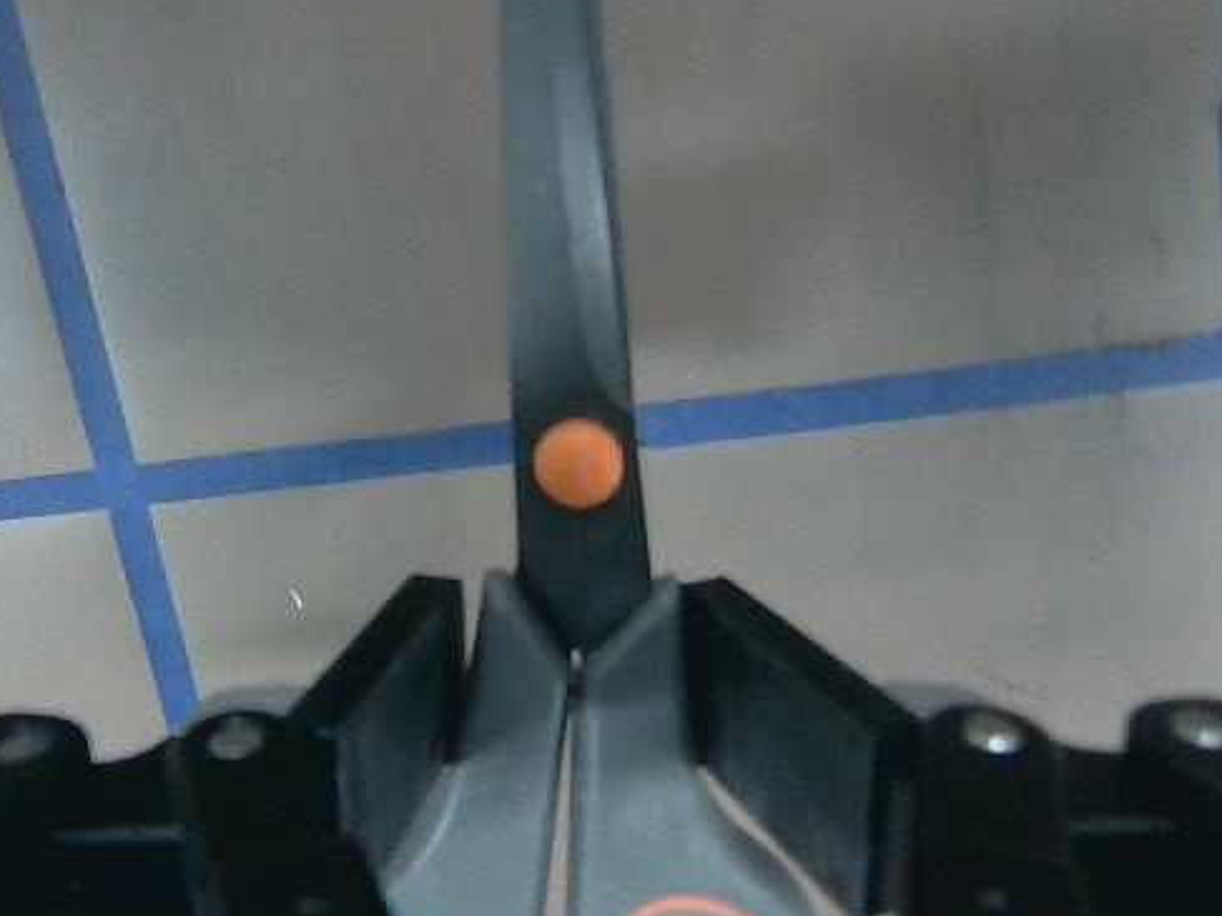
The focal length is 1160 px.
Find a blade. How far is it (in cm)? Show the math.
Location: (580, 558)
Endpoints: (507, 195), (612, 190)
Span in the image = sqrt((612 - 507)**2 + (195 - 190)**2) = 105 px
True span ~ 1.3 cm
Distance = focal length * true span / span in the image = 1160 * 1.3 / 105 = 14.4 cm
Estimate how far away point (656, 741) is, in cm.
13.0
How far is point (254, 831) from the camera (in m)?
0.089
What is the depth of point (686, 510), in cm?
25.6
